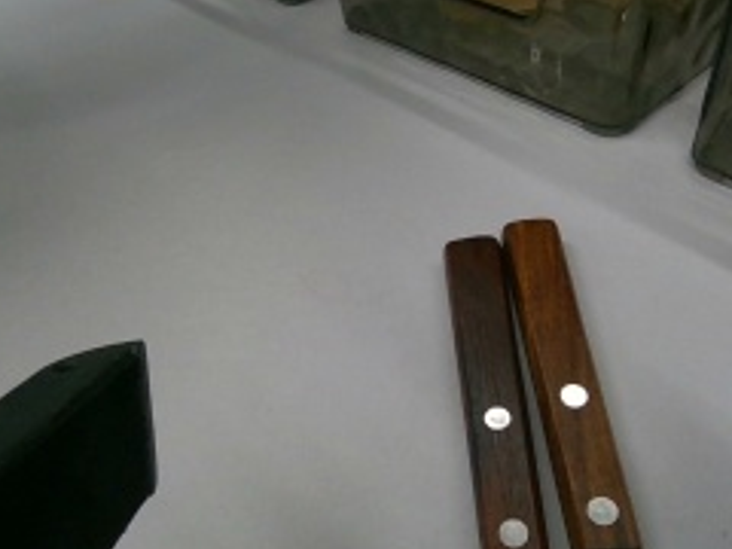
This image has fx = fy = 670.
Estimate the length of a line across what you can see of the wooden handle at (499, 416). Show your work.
Real span ≈ 1.2 cm
Opposite edges: (467, 421), (521, 414)
Span in pixels = √((521 - 467)² + (421 - 414)²) = 54 px
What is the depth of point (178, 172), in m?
0.24
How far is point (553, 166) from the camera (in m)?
0.22
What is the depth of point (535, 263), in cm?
17.3
